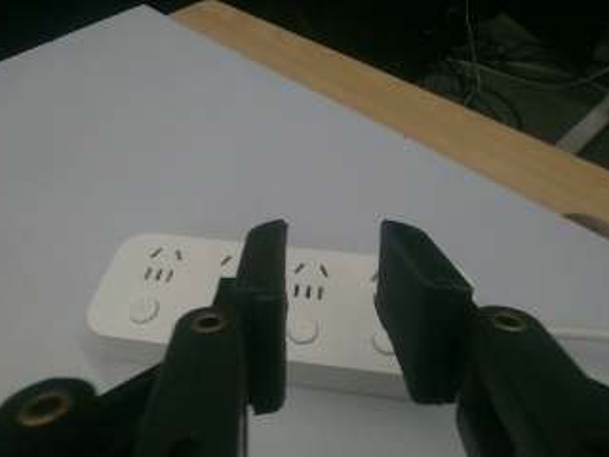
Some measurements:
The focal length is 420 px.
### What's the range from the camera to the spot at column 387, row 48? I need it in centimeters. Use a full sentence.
The range from the camera to the spot at column 387, row 48 is 164.4 cm.

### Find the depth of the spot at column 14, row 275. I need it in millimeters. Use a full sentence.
The spot at column 14, row 275 has a depth from the camera of 264 mm.

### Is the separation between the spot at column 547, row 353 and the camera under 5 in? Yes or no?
yes

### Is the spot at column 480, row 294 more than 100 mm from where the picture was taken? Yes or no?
yes

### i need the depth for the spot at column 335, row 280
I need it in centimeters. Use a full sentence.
The estimated depth of the spot at column 335, row 280 from the camera is 22.5 cm.

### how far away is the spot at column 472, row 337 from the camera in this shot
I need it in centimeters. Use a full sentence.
The spot at column 472, row 337 lies at roughly 7.0 cm from the camera.

